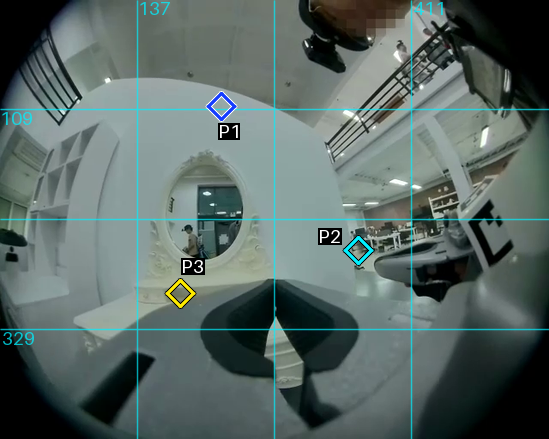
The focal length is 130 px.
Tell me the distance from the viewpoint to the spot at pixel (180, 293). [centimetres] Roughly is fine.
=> 49 cm
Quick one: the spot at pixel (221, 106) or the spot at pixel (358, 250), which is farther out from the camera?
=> the spot at pixel (358, 250)
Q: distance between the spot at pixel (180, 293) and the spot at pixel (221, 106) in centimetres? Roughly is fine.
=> 142 cm
